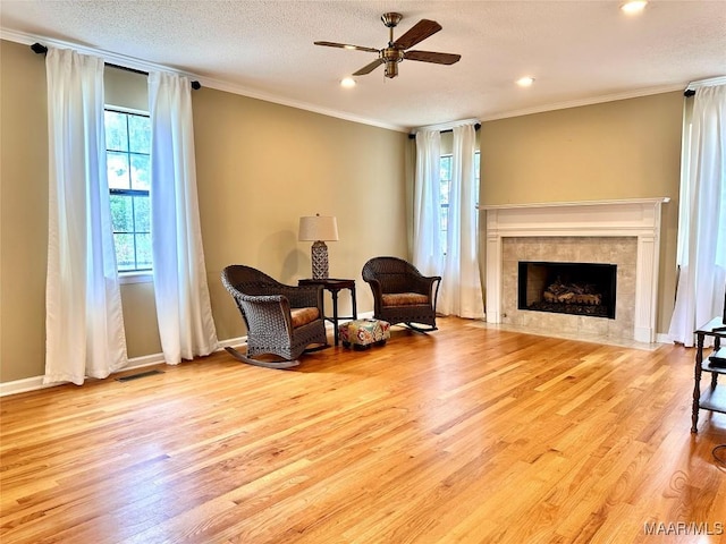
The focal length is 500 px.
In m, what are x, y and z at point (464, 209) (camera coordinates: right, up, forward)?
(1.36, 0.84, 6.69)

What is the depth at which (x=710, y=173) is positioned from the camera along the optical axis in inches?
193

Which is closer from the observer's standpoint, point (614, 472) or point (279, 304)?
point (614, 472)

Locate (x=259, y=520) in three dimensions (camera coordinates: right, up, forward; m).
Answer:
(-0.43, -1.03, 2.06)

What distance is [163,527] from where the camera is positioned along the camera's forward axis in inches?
79.6

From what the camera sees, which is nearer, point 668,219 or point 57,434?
point 57,434

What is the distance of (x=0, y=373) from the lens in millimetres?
3754

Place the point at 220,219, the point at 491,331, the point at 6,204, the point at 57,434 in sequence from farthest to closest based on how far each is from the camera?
the point at 491,331 → the point at 220,219 → the point at 6,204 → the point at 57,434

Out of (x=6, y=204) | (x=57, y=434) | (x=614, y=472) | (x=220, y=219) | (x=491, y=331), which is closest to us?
(x=614, y=472)

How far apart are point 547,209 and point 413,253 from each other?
6.66 feet

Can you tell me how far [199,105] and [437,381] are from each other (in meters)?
3.45

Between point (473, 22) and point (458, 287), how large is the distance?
13.0ft

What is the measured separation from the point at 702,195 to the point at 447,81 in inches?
109

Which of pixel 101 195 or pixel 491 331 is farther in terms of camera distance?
pixel 491 331

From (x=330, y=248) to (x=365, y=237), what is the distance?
68cm

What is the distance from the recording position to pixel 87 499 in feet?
7.37

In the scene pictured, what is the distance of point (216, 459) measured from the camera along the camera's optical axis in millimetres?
2633

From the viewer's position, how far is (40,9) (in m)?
3.30

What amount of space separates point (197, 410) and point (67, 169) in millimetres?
2177

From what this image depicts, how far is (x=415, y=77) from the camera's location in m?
4.84

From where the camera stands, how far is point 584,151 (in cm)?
577

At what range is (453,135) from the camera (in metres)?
6.93

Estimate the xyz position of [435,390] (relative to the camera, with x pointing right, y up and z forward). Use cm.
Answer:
(54, -89, 375)
